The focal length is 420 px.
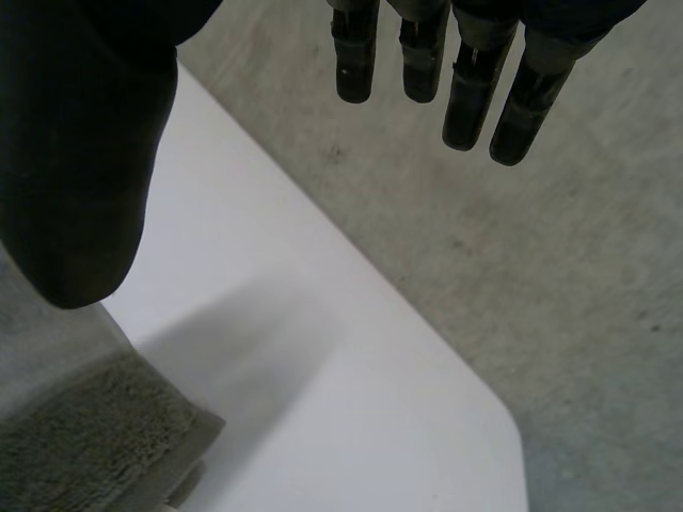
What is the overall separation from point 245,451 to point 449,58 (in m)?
0.474

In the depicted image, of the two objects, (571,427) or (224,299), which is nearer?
(224,299)

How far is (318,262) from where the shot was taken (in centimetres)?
48.3

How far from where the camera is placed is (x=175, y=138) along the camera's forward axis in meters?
0.459

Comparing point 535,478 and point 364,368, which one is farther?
point 535,478

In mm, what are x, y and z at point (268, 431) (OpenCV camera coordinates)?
(-45, 115, 270)

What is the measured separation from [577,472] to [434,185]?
0.446m

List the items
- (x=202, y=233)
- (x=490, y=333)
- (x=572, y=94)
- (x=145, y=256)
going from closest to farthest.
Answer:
1. (x=145, y=256)
2. (x=202, y=233)
3. (x=572, y=94)
4. (x=490, y=333)

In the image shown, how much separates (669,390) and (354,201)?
0.463 meters

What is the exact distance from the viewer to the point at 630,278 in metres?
0.499

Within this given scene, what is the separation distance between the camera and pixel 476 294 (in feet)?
1.854

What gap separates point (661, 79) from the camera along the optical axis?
442 millimetres

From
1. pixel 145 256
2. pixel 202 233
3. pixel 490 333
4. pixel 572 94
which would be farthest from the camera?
pixel 490 333

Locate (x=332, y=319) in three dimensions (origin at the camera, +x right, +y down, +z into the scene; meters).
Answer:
(-0.005, 0.067, 0.419)

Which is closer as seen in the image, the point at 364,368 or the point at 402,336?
the point at 364,368

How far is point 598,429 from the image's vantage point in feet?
1.823

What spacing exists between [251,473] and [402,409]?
0.629 ft

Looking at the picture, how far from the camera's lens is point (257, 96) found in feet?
1.957

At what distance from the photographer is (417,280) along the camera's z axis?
586mm

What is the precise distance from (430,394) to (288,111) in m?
0.411

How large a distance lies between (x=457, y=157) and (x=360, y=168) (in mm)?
128

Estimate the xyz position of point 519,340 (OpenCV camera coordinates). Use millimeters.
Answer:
(243, 119, 561)

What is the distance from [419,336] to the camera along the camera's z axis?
54.5 centimetres
